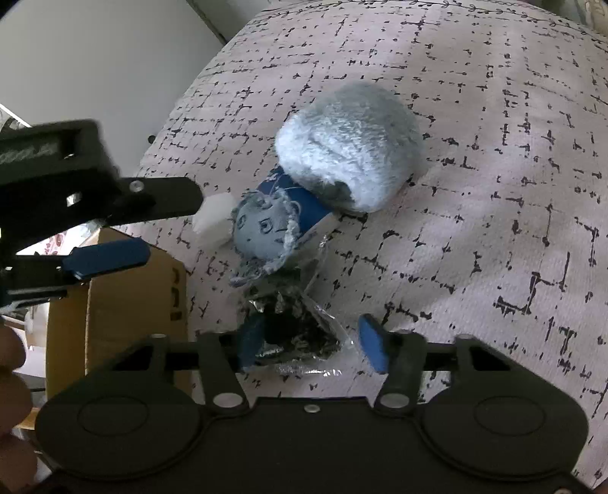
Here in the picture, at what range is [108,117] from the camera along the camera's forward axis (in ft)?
2.942

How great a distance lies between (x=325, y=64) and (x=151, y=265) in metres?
0.262

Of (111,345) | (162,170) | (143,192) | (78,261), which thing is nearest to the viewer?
(143,192)

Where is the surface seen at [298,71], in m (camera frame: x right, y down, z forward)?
(-0.015, -0.200, 0.272)

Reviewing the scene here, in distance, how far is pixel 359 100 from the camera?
0.135 m

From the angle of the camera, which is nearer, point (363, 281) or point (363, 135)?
point (363, 135)

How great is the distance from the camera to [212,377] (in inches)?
2.52

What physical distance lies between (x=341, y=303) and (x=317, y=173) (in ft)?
0.259

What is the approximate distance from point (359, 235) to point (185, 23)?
1495 millimetres

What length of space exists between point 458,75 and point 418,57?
47mm

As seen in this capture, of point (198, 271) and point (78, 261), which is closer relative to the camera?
point (78, 261)

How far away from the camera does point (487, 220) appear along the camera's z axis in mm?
146

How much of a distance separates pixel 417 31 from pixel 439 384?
0.327 m

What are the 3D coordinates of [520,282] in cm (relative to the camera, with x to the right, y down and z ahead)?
(11.5, 1.8, 12.6)

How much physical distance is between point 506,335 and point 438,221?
0.080 m

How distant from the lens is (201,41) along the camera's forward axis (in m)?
1.074

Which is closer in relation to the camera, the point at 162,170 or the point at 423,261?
the point at 423,261

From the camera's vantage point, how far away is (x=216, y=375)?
65 millimetres

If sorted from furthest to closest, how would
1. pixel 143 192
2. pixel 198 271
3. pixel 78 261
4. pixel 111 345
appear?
pixel 198 271, pixel 111 345, pixel 78 261, pixel 143 192

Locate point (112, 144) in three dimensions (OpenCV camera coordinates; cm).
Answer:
(-88.7, -47.4, 96.9)

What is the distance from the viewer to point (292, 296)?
155 millimetres

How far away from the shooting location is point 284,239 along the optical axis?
0.531 feet

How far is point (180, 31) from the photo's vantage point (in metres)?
0.955
